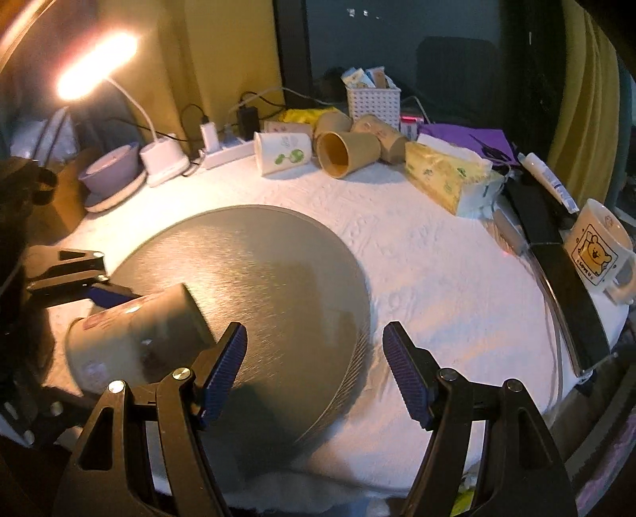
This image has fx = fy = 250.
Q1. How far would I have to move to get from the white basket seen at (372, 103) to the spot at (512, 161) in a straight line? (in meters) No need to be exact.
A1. About 0.28 meters.

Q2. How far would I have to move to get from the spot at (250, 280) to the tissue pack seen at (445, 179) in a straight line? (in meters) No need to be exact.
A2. About 0.25 meters.

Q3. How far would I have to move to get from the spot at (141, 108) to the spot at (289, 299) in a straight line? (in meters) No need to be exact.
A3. About 0.48 meters.

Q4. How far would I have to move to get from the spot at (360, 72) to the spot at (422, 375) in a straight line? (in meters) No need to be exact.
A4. About 0.49 meters.

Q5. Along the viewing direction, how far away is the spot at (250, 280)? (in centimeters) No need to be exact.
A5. About 22 centimeters.

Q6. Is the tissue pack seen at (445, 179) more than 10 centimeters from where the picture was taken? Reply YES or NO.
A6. YES.

